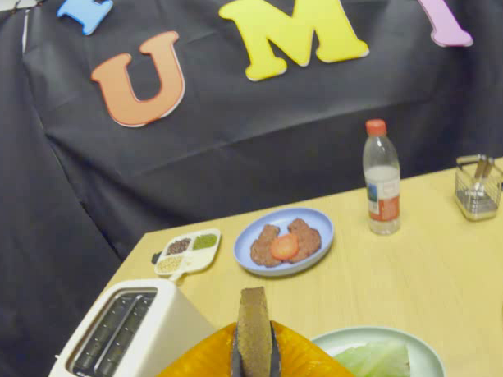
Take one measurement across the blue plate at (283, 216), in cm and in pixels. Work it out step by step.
True size ≈ 21.8 cm
Edges: (235, 258), (332, 226)
Size in the image = √((332 − 235)² + (258 − 226)²) = 102 px
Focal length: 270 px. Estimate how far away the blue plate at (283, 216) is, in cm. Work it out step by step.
Distance = focal length × true size / size in the image = 270 × 21.8 / 102 = 57.7 cm
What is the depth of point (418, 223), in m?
0.478
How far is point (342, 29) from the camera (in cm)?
55.2
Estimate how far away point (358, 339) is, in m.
0.278
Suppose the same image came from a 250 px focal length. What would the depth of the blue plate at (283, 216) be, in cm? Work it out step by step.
Distance = focal length × true size / size in the image = 250 × 21.8 / 102 = 53.4 cm
